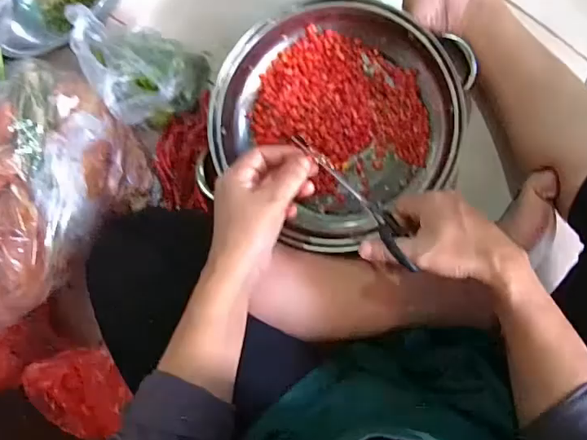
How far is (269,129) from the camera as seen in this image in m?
0.560

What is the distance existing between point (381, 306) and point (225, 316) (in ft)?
0.542

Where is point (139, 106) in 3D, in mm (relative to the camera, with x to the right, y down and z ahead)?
(-174, -130, 545)

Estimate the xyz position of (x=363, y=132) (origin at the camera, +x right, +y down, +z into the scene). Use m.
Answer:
(0.080, -0.097, 0.552)

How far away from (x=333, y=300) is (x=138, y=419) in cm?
21.2

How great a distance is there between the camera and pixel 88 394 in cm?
57.2

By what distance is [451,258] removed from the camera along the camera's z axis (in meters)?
0.385

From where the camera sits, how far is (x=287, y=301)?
1.532 feet

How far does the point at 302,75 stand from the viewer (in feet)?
1.829

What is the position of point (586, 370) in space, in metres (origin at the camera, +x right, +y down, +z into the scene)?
(0.237, 0.119, 0.336)

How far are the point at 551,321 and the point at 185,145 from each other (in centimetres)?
44.4

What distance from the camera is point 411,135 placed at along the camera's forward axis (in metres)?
0.541

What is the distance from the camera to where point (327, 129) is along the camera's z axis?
547 mm

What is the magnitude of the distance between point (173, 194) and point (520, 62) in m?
0.417

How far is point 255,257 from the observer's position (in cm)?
41.5

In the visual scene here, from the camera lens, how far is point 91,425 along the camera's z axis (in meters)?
0.566
